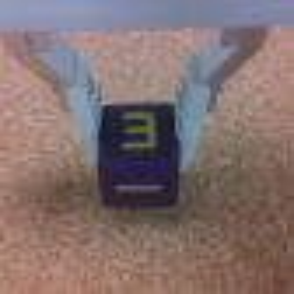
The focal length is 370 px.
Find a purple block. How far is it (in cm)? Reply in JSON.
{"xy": [138, 166], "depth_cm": 16.0}
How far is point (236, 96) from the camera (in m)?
0.250
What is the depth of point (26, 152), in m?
0.224
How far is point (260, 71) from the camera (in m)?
0.266
